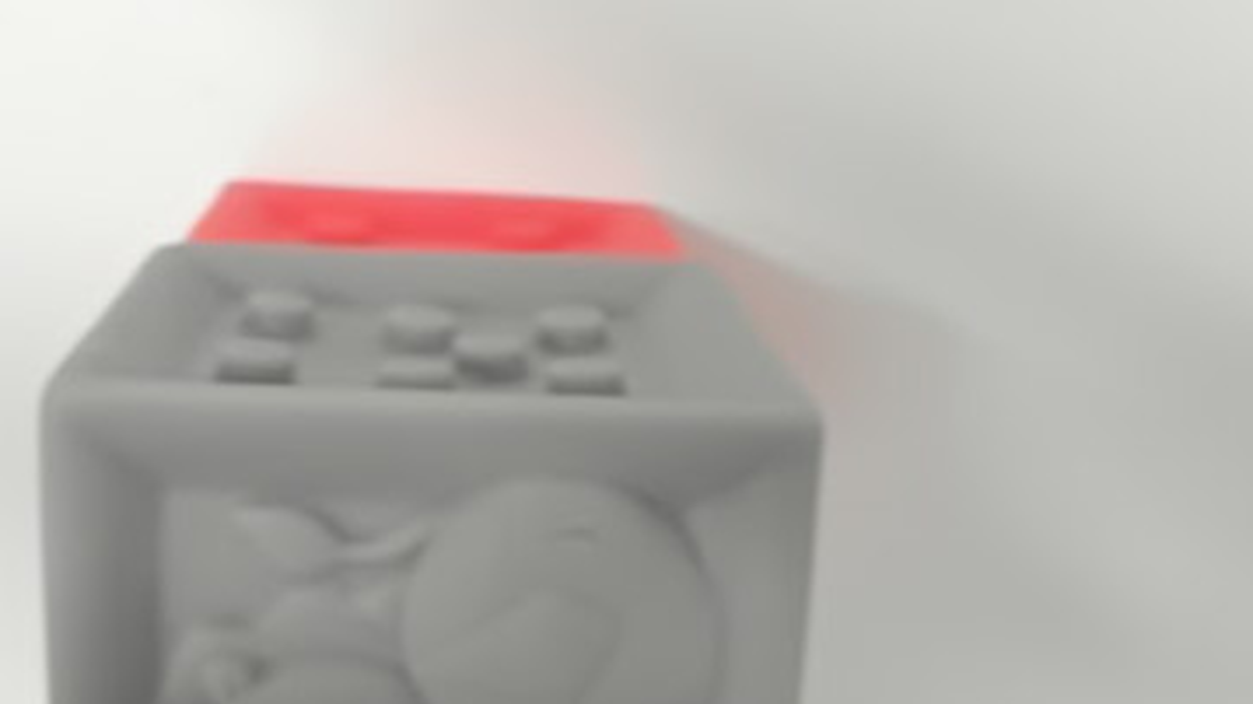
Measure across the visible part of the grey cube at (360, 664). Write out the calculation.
Real size ≈ 5.2 cm
Opposite edges: (53, 659), (794, 673)
Size in pixels = sqrt((794 - 53)^2 + (673 - 659)^2) = 741 px
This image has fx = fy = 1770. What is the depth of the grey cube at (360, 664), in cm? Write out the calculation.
Depth = focal length * real size / size in pixels = 1770 * 5.2 / 741 = 12.4 cm
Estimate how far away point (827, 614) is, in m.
0.239
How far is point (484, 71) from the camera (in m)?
0.219
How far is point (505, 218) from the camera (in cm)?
21.3
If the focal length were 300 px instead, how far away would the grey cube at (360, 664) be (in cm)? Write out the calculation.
Depth = focal length * real size / size in pixels = 300 * 5.2 / 741 = 2.1 cm
